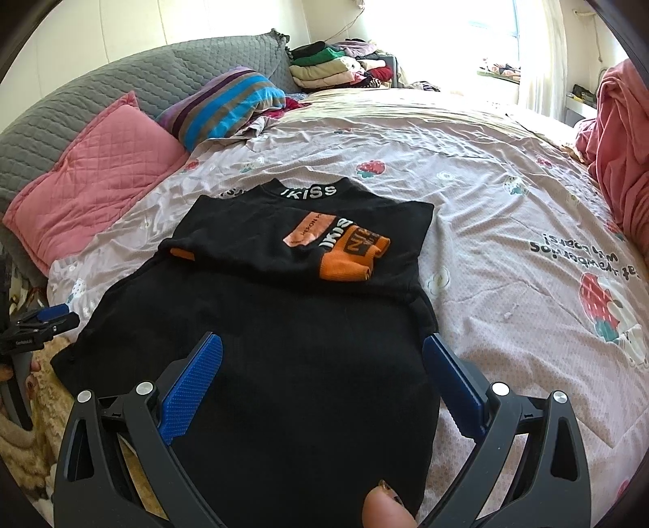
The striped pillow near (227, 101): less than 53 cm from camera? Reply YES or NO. NO
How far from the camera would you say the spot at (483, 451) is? 3.9 cm
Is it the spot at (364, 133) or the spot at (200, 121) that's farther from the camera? the spot at (200, 121)
